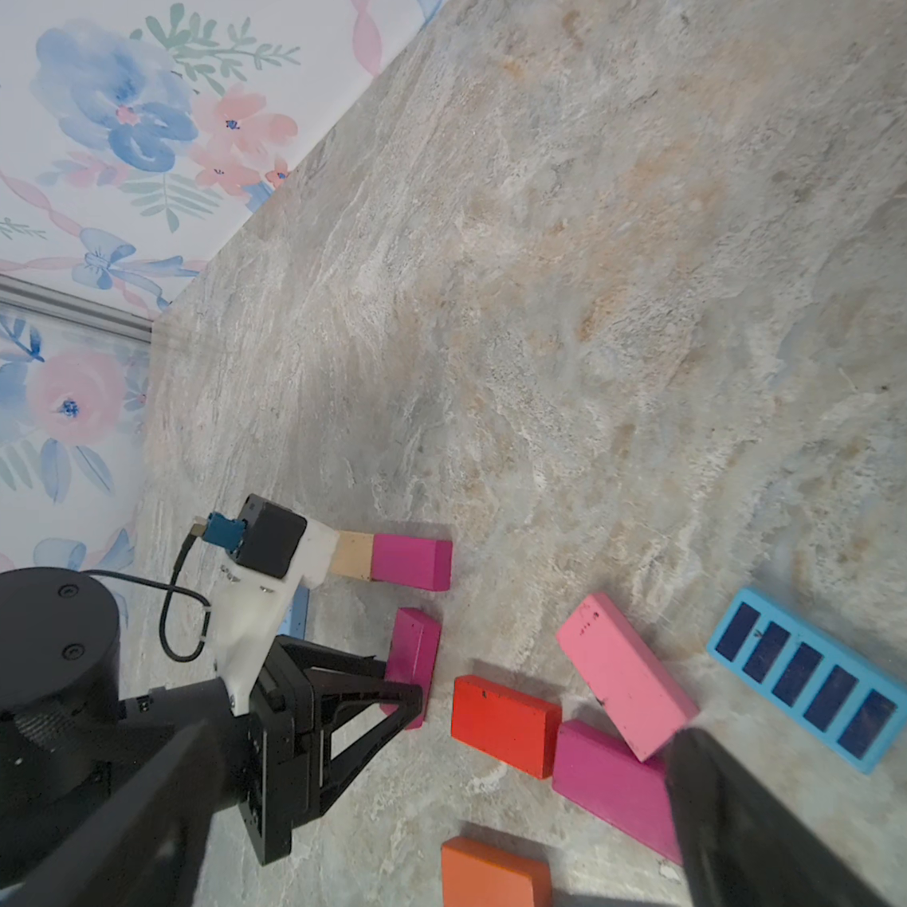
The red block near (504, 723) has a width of 3.4 centimeters.
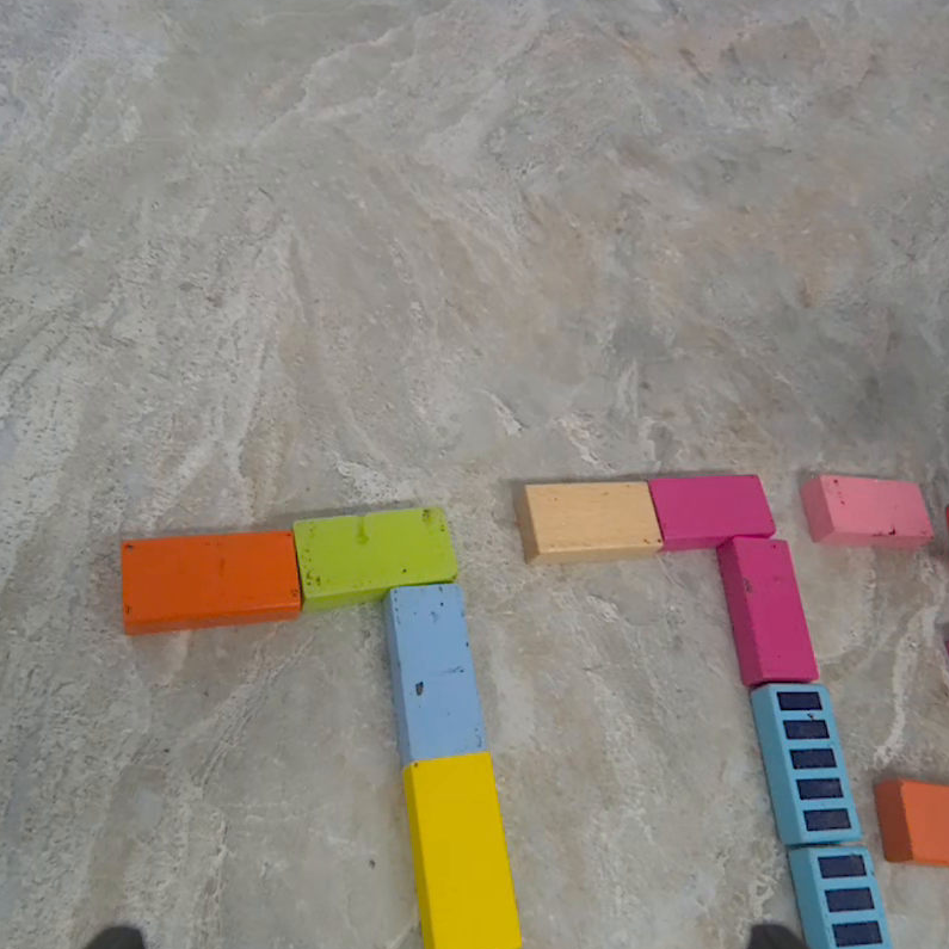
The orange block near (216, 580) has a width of 3.1 centimeters.
